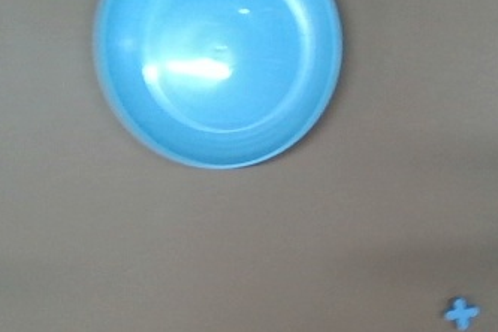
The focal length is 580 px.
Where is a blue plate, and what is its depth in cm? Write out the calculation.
Location: (219, 41)
Endpoints: (94, 43), (341, 43)
Size in the image = 341 - 94 = 247 px
Actual size ≈ 20.4 cm
Distance from the camera = focal length * actual size / size in the image = 580 * 20.4 / 247 = 47.9 cm
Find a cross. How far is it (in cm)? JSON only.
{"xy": [461, 314], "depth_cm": 53.4}
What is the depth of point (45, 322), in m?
0.542
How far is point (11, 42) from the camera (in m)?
0.497
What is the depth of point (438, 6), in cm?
48.9
